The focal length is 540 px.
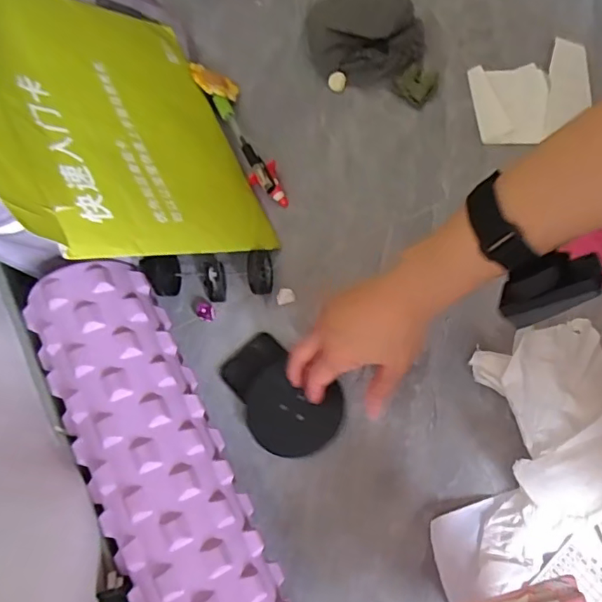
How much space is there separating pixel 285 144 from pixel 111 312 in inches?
10.55

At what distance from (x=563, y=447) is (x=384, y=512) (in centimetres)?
17.1

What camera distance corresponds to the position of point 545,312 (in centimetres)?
35.6

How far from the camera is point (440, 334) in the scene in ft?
1.679

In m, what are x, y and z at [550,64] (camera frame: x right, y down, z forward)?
(0.282, -0.261, 0.600)

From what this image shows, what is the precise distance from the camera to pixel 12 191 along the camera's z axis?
1.295 ft

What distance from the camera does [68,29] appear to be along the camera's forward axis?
54.0 cm

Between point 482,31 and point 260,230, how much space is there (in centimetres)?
34.9

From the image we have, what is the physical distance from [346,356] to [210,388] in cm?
18.4

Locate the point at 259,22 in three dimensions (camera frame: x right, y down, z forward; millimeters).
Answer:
(-41, -313, 671)

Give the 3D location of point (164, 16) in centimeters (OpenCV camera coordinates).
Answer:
(-13.7, -29.6, 63.8)

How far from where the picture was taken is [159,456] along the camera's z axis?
0.422m

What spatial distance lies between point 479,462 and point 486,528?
60mm

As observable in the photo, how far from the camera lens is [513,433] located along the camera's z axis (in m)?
0.472

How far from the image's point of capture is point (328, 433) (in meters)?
0.493

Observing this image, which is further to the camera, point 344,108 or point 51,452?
point 344,108

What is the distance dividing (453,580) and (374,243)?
1.094ft

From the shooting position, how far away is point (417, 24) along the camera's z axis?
2.018ft

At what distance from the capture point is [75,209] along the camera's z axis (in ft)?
1.445

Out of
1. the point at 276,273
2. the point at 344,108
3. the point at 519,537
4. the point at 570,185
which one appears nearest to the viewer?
the point at 570,185

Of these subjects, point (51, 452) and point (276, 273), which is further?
point (276, 273)

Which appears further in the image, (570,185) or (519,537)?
(519,537)

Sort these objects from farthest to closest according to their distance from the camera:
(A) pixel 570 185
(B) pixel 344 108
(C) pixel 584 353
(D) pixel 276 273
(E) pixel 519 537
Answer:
(B) pixel 344 108 > (D) pixel 276 273 > (C) pixel 584 353 > (E) pixel 519 537 > (A) pixel 570 185
